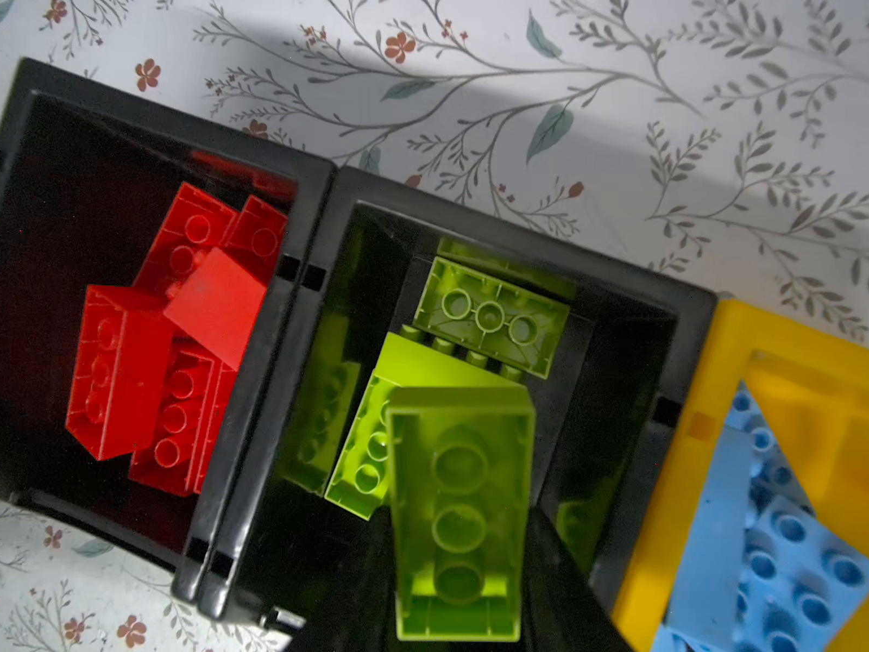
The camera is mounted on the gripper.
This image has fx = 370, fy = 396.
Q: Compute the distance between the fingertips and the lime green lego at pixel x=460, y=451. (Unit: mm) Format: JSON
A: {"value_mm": 28}
